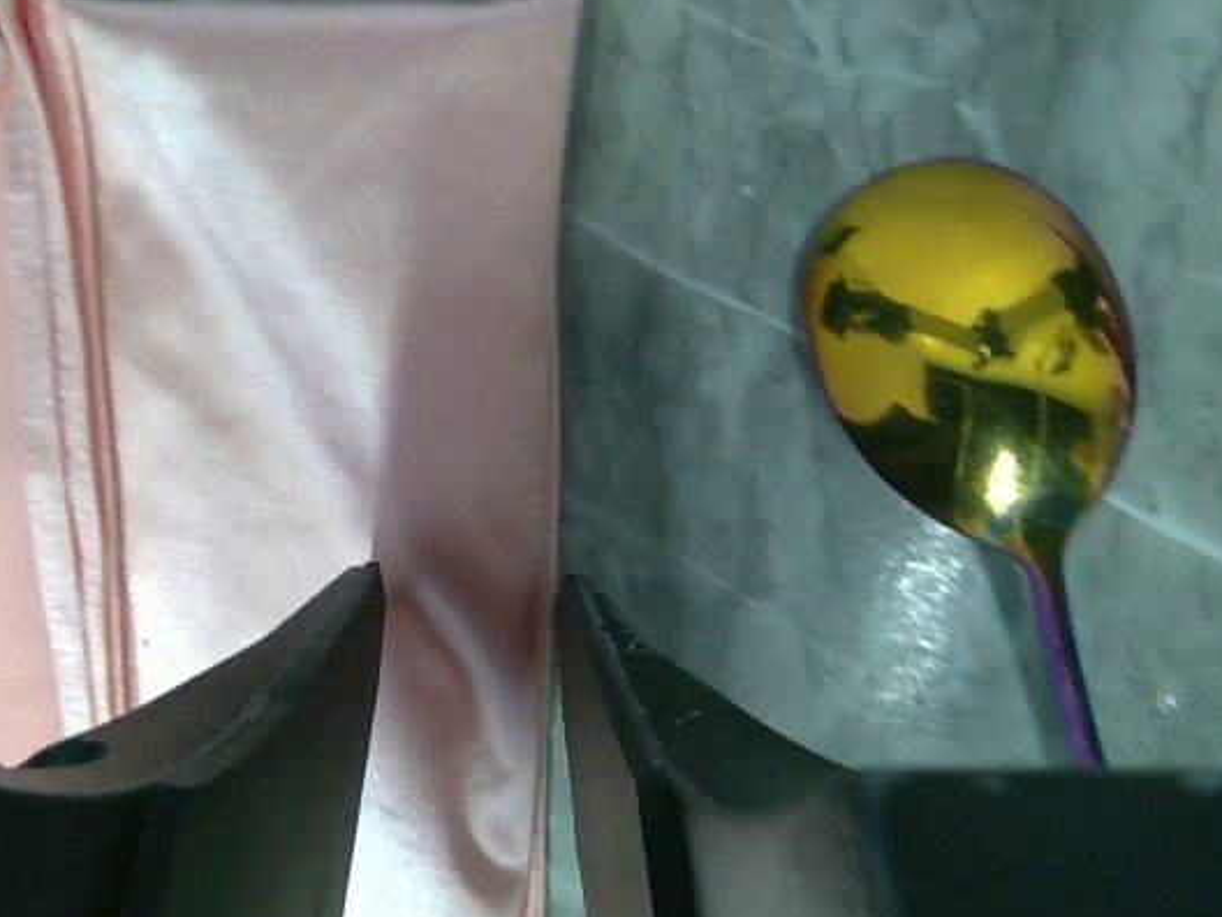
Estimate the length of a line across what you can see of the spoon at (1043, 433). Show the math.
Real size ≈ 3.2 cm
Opposite edges: (929, 512), (1135, 370)
Size in pixels = √((1135 − 929)² + (512 − 370)²) = 250 px
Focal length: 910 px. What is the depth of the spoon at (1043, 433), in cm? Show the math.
Depth = focal length × real size / size in pixels = 910 × 3.2 / 250 = 11.6 cm
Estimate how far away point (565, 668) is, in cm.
13.6
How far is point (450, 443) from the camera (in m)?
0.151
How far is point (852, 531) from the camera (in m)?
0.142
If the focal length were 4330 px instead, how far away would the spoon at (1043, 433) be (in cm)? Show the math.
Depth = focal length × real size / size in pixels = 4330 × 3.2 / 250 = 55.4 cm
